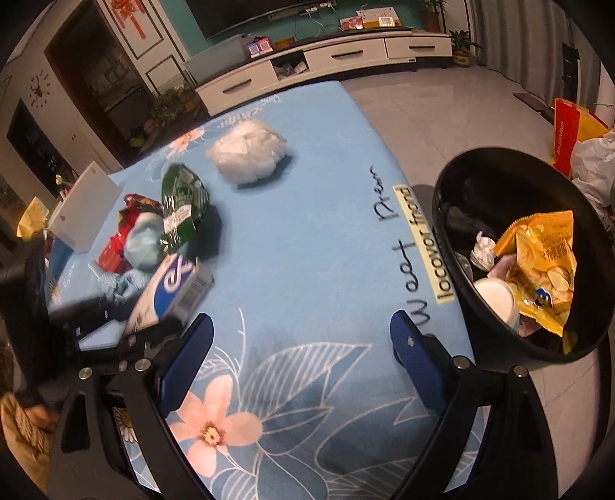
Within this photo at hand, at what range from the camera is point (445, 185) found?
0.584 feet

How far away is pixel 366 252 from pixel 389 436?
126 millimetres

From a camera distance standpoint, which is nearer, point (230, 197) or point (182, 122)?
point (230, 197)

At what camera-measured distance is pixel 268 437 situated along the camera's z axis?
0.12 m

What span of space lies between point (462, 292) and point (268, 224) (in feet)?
0.56

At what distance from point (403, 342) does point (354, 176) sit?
0.539ft

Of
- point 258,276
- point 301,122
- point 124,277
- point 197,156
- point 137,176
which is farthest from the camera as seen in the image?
point 137,176

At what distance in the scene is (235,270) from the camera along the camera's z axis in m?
0.20

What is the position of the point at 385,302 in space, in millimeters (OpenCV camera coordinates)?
(52, 34, 144)

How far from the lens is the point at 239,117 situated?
1.335ft

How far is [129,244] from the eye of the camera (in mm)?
198

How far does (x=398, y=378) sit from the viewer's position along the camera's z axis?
0.12 meters

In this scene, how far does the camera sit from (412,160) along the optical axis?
79.8cm

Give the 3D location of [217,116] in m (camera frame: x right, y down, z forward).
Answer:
(-0.693, -1.063, 1.577)

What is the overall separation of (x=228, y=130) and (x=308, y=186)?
0.870ft

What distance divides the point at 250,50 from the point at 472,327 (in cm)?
192.0

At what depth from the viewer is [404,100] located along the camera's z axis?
3.506ft

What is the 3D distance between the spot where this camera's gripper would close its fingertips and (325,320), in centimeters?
2.7

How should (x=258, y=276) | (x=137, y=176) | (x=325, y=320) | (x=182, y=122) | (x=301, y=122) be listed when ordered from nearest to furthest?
(x=325, y=320) < (x=258, y=276) < (x=301, y=122) < (x=137, y=176) < (x=182, y=122)

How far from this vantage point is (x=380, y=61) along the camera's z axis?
126.5 cm

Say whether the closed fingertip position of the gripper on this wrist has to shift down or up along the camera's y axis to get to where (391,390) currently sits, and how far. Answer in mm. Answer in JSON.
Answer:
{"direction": "down", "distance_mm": 45}

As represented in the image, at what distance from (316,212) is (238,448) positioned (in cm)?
19.9

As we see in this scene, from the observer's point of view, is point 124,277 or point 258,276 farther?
point 124,277

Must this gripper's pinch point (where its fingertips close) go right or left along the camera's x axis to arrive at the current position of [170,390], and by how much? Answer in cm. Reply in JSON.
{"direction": "left", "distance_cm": 4.8}

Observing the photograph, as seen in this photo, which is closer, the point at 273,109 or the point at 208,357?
the point at 208,357

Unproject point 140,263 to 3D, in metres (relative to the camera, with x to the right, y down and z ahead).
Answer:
(-0.165, 0.013, 0.196)

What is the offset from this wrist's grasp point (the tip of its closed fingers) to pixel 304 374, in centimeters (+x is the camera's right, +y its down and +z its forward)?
(-0.1, 4.2, 0.5)
